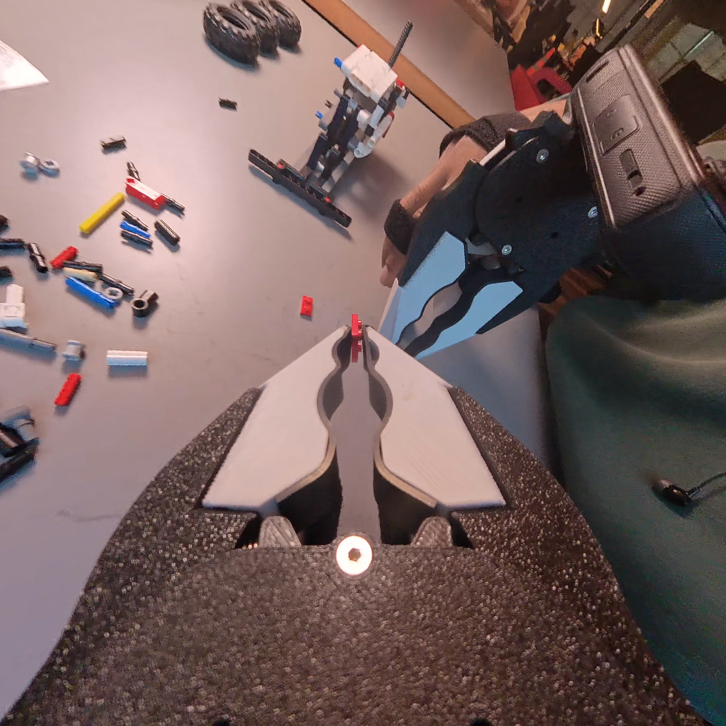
i need the depth for the point at (x=24, y=69)
Use a full sentence. -> From the look of it, the point at (x=24, y=69) is 0.203 metres from the camera.
the point at (x=540, y=330) further from lens than the point at (x=324, y=138)
(Y/N) -> Y
In this image, which is closer: the point at (x=484, y=161) or the point at (x=282, y=200)? Use a full sentence. -> The nearer to the camera, of the point at (x=484, y=161) and the point at (x=282, y=200), is the point at (x=484, y=161).
